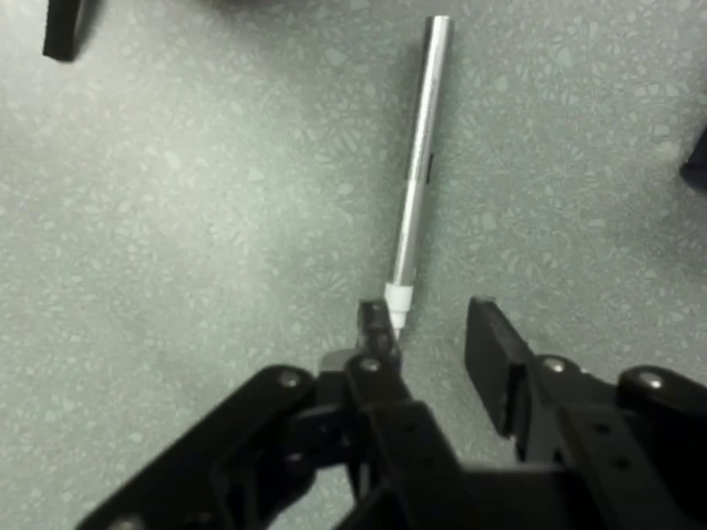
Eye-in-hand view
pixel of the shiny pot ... not found
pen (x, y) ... (416, 172)
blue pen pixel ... not in this picture
